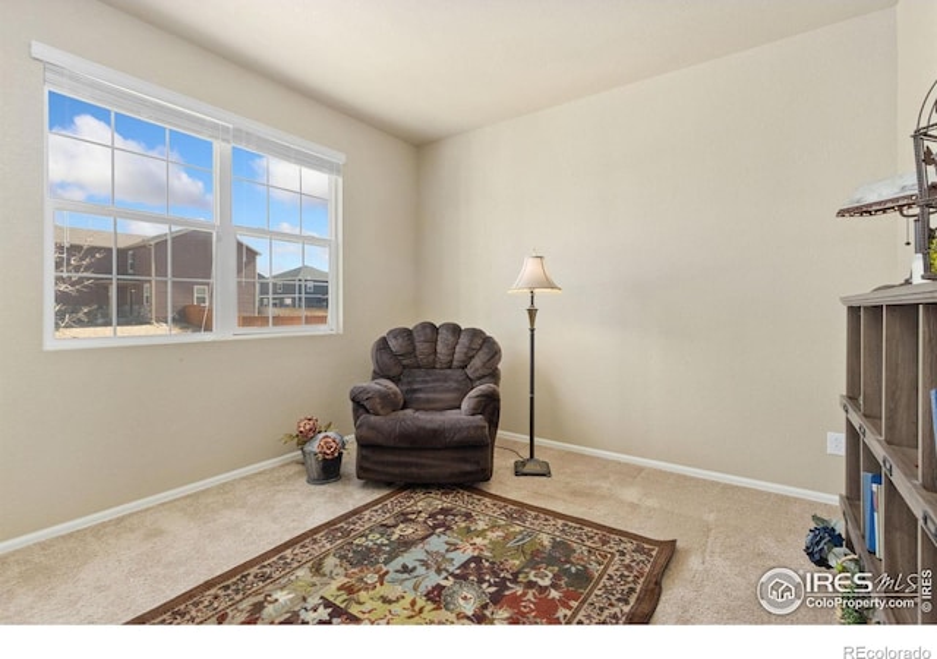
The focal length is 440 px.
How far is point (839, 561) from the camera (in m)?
1.548
